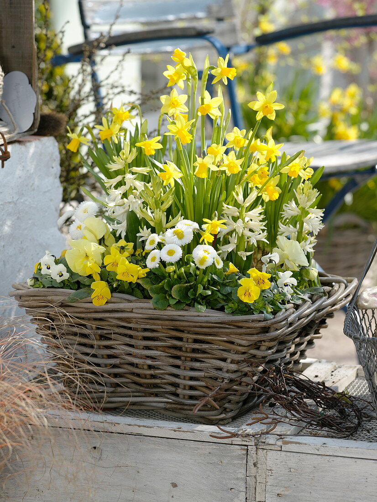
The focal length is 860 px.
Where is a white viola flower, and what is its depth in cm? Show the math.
Position in the image: (290, 253)
Endpoints: (277, 237), (303, 266)
Span in pixels = √((303 - 277)² + (266 - 237)²) = 39 px
Actual span ≈ 6.0 cm
Depth = focal length · actual span / span in pixels = 860 · 6.0 / 39 = 132.3 cm
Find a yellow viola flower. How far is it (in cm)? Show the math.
Position in the image: (83, 255)
Endpoints: (68, 264), (102, 246)
Span in pixels = √((102 - 68)² + (264 - 246)²) = 38 px
Actual span ≈ 5.8 cm
Depth = focal length · actual span / span in pixels = 860 · 5.8 / 38 = 131.3 cm
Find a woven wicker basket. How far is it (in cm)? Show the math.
Position in the image: (174, 349)
Endpoints: (49, 349), (310, 347)
Span in pixels = √((310 - 49)² + (349 - 347)²) = 261 px
Actual span ≈ 38.9 cm
Depth = focal length · actual span / span in pixels = 860 · 38.9 / 261 = 128.2 cm
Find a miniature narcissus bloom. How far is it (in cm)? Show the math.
Position in the image: (266, 104)
Endpoints: (258, 120), (273, 84)
Span in pixels = √((273 - 258)² + (120 - 84)²) = 39 px
Actual span ≈ 5.8 cm
Depth = focal length · actual span / span in pixels = 860 · 5.8 / 39 = 127.9 cm
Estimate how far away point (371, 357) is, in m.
1.192
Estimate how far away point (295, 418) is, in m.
1.289
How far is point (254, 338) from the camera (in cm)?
121.2
